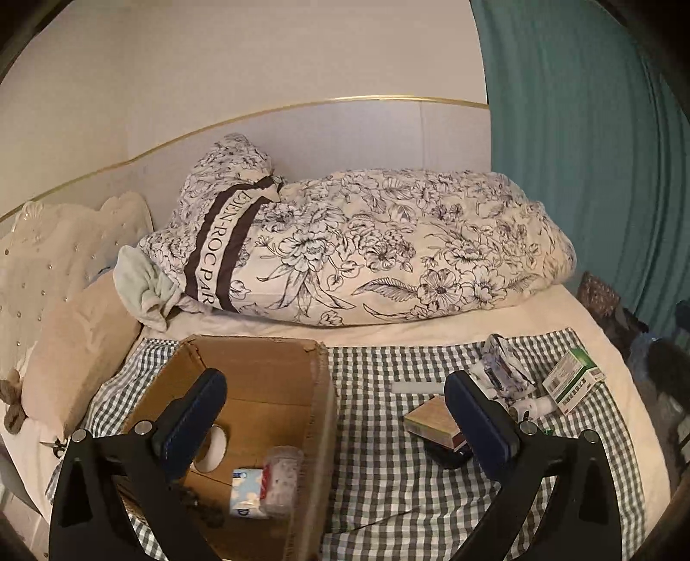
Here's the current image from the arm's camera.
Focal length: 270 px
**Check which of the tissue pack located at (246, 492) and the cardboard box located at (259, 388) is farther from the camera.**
the cardboard box

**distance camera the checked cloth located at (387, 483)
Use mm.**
289 millimetres

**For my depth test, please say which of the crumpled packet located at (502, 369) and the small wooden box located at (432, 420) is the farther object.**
the crumpled packet

